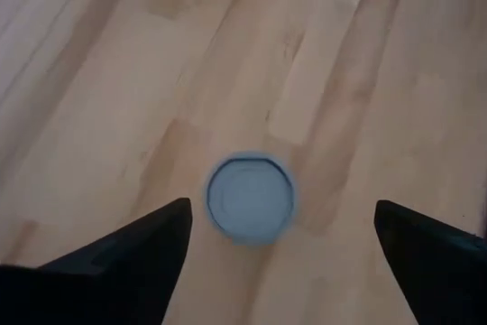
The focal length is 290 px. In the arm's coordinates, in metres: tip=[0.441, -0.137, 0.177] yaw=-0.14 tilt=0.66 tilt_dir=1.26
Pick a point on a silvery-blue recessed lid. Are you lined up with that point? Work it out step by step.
Silvery-blue recessed lid: pixel (249, 188)
Going straight down, the gripper lands at: (258, 234)
Error right in the image ≈ -0.007 m
Error up in the image ≈ 0.032 m
Image right, in the arm's axes = (cos(yaw), sin(yaw)) = (cos(-0.14), sin(-0.14)) = (0.990, -0.140)
Image up, in the arm's axes = (-sin(yaw), cos(yaw)) = (0.140, 0.990)
Move = error right × image right + error up × image up = -0.007 × (0.990, -0.140) + 0.032 × (0.140, 0.990) = (-0.002, 0.033) m
New position = tip + move = (0.441, -0.137) + (-0.002, 0.033) = (0.439, -0.104) m
Distance to move = √((-0.002)² + 0.033²) = 0.033 m
Lined up (within 0.02 m)? 0.033 ≥ 0.02, so no
